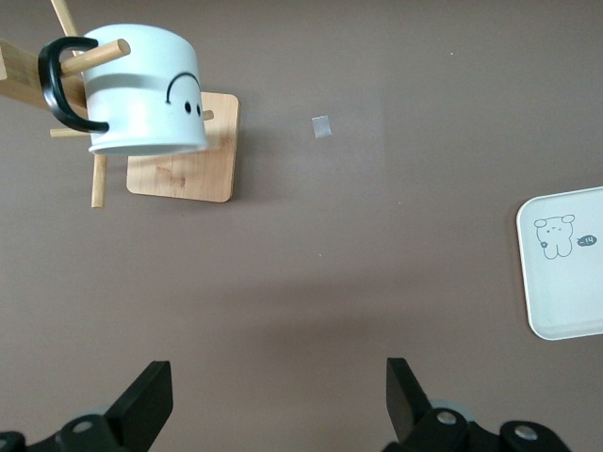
Q1. The spot at 387,246 is how far from the camera, in mm? A rough figure will do. Return JSON.
A1. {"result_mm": 555}

Q2. Quick one: depth of the spot at 395,66, in mm? A rough figure will do. Return JSON.
A2. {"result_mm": 535}

Q3. distance from camera to the spot at 480,125, in mm? A rough figure will do. Return JSON.
A3. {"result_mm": 536}

Q4. Estimate depth: the spot at 267,422. Use mm. A rough figure will do. Return JSON.
A4. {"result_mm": 584}

Q5. What's the camera's distance to the spot at 536,158, in mm? A rough figure will do. Return JSON.
A5. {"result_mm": 537}

Q6. How much distance separates the camera from the spot at 395,184, in mm? A rough figure will do. Return JSON.
A6. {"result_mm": 548}

Q7. Estimate how far the spot at 536,158 lies from the spot at 395,184 in the physical scene. Use mm. A rough figure will do. Return JSON.
A7. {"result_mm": 211}

Q8. Can you measure the spot at 387,246 to the spot at 267,422, in mm? A rough figure will do. Return JSON.
A8. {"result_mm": 342}

